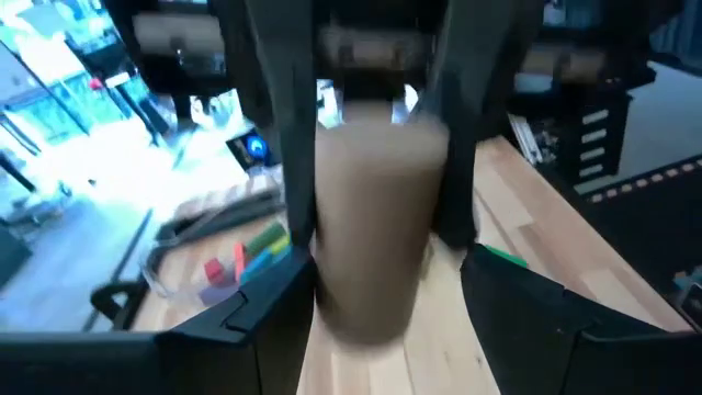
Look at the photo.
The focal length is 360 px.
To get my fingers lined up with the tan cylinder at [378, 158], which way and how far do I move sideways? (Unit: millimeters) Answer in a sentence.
Measured sideways from the fingers, the position of the tan cylinder is 5 mm to the left.
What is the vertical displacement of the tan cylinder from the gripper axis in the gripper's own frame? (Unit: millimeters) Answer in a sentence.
The gripper's vertical error to the tan cylinder, expressed in its own frame, is 38 mm up.
